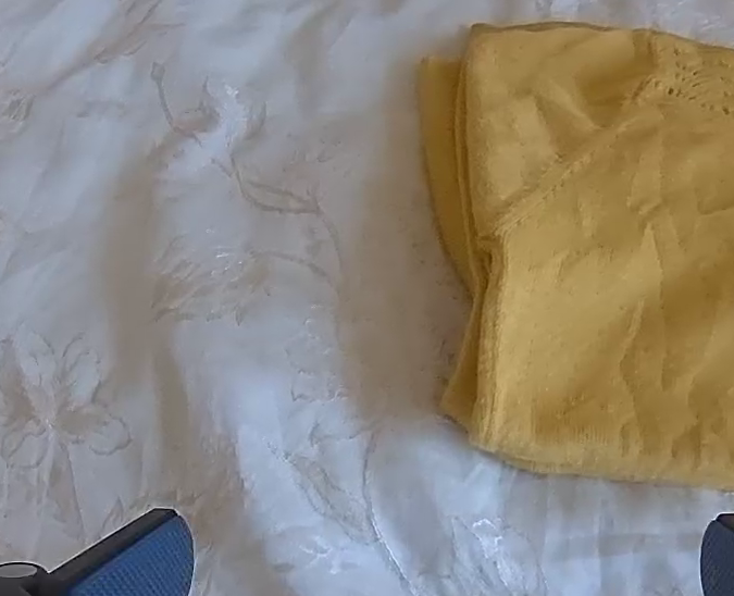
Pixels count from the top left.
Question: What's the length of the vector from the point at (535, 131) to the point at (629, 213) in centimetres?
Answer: 5.6 centimetres

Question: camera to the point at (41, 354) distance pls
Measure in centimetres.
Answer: 32.0 centimetres

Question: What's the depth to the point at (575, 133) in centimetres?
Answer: 33.6 centimetres

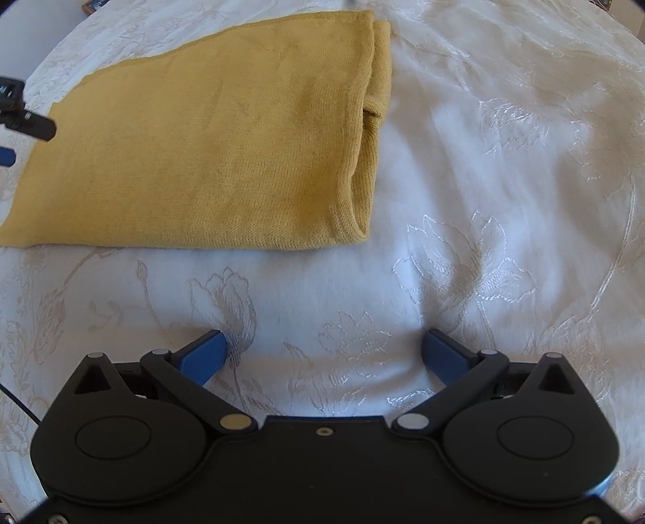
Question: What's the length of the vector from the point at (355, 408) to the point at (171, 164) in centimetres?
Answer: 17.0 centimetres

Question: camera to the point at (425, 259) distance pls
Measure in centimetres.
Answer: 12.2 centimetres

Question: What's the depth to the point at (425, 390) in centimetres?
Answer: 11.4 centimetres

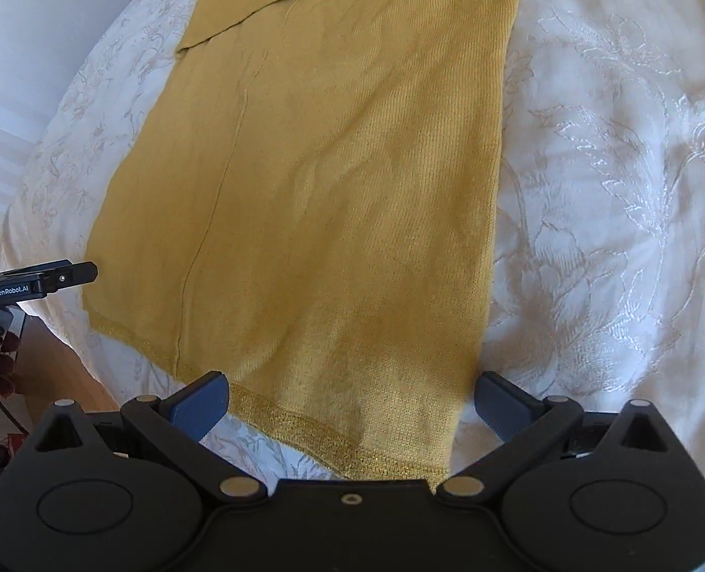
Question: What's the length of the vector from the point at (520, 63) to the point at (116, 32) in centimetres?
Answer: 85.2 centimetres

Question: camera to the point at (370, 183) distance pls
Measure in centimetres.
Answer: 17.5 centimetres

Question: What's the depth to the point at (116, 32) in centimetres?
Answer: 56.3 centimetres

